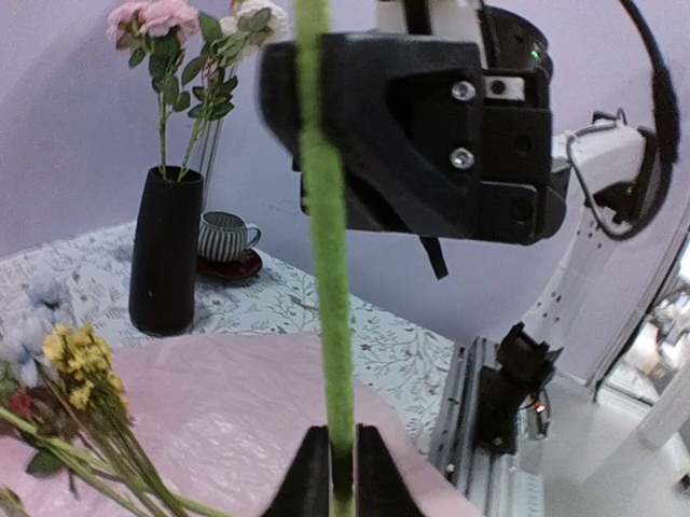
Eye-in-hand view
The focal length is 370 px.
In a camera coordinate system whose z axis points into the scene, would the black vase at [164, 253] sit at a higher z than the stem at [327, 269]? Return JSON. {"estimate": "yes"}
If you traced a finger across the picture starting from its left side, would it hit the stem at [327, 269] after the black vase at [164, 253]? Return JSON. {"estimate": "yes"}
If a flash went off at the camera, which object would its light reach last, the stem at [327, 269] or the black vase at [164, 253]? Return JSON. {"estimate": "the black vase"}
